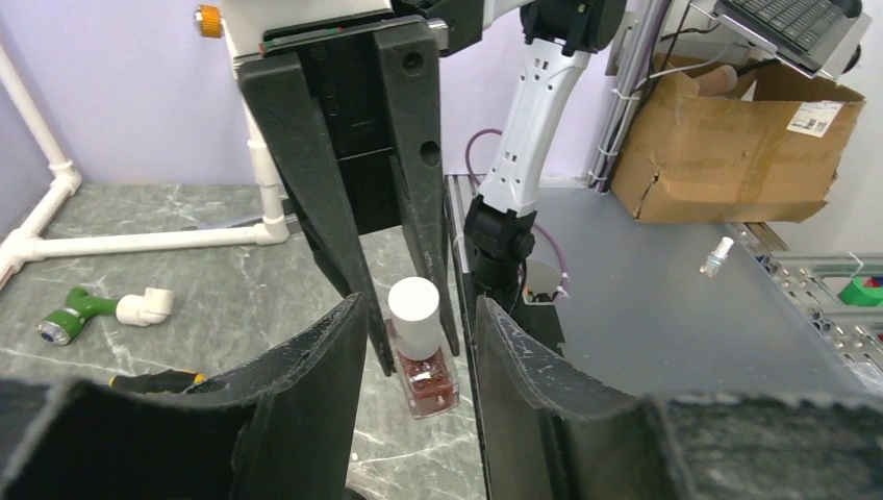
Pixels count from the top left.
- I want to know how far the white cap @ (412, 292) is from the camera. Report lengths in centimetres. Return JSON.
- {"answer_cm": 13.9}
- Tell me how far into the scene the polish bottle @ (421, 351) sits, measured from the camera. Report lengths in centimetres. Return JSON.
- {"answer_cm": 15.3}
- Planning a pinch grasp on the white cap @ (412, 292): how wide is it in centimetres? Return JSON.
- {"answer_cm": 1.4}
